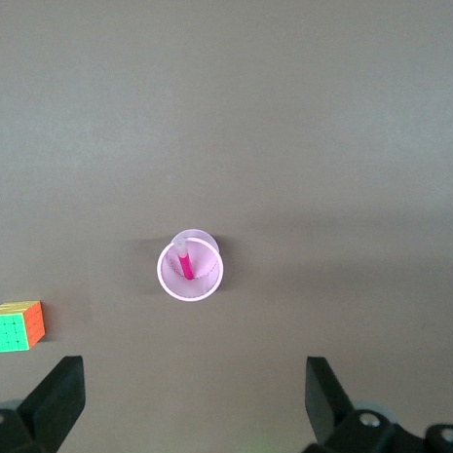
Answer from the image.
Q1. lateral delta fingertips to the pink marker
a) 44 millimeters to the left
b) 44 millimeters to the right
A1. a) 44 millimeters to the left

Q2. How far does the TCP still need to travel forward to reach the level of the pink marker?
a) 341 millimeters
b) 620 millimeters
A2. a) 341 millimeters

